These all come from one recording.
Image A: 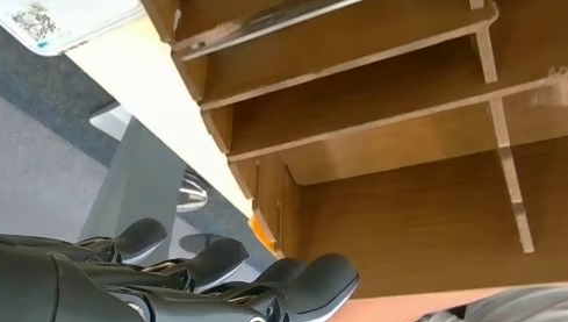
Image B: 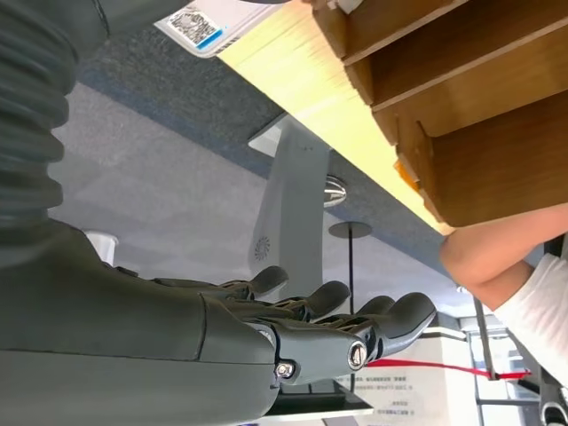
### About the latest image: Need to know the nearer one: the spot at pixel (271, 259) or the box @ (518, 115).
Pretty sure it's the box @ (518, 115).

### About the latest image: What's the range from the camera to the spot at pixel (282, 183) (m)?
Looks like 1.35 m.

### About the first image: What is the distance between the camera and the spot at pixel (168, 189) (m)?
The camera is 1.41 m from the spot at pixel (168, 189).

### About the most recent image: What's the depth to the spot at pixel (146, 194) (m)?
Around 2.01 m.

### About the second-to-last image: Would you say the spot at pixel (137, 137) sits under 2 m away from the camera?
Yes.

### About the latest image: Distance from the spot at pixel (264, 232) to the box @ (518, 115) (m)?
They're about 1.16 m apart.

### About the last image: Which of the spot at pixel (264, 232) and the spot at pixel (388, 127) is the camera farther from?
The more distant is the spot at pixel (264, 232).

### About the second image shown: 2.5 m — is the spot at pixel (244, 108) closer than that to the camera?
Yes.

